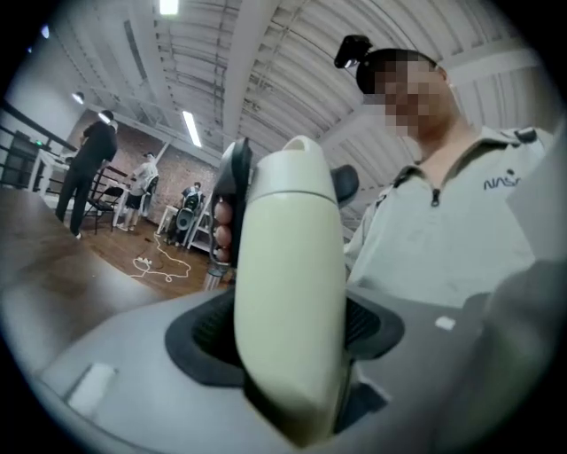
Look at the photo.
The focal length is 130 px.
The segment joining the surface at 251,129 and the surface at 166,269 has a length of 2.77 m.
The 3D distance between the surface at 225,132 and the surface at 190,201 comes to 1.52 m.
The surface at 190,201 appears at a camera distance of 2.35 m.
